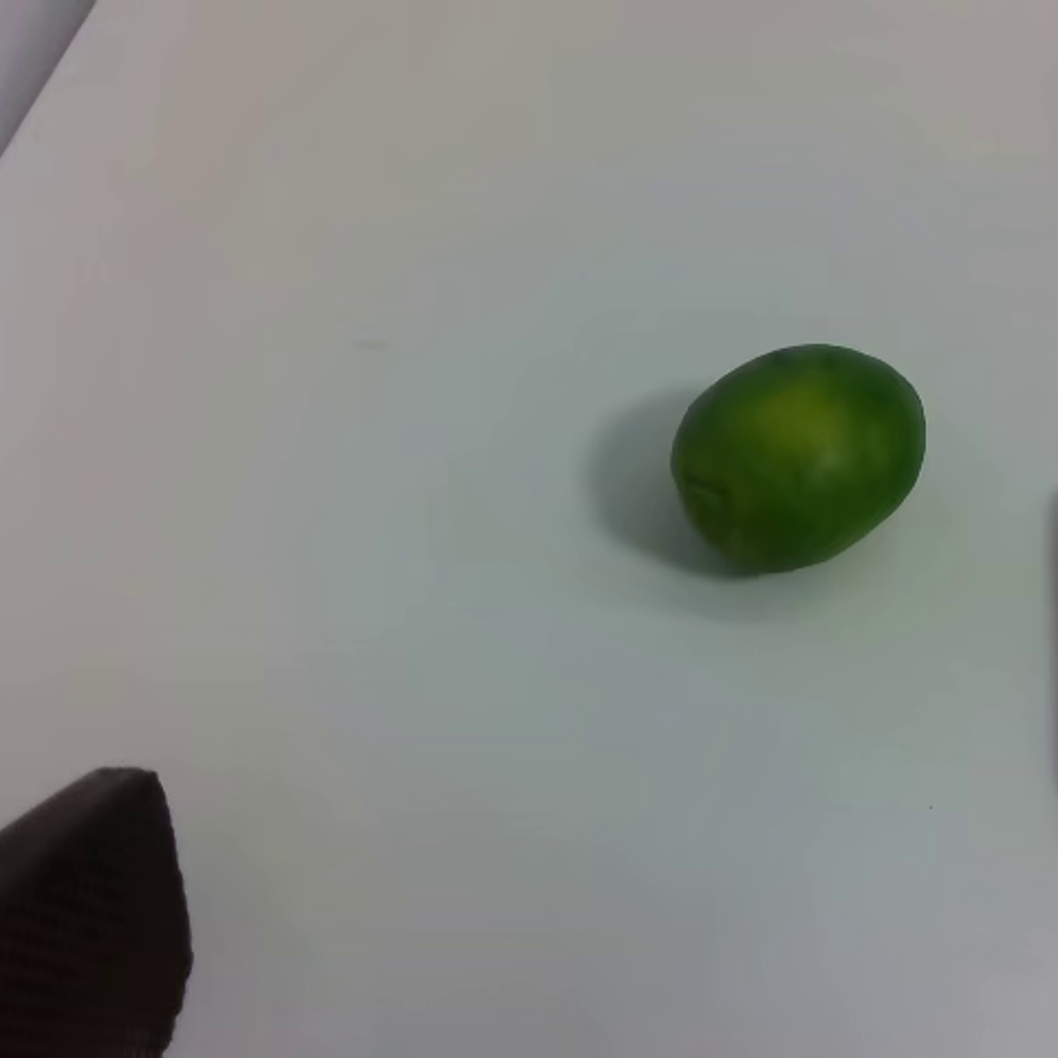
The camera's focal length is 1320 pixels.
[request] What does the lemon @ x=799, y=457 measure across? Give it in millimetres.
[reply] 56 millimetres.
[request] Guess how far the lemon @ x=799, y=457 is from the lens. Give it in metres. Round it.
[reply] 0.28 metres.
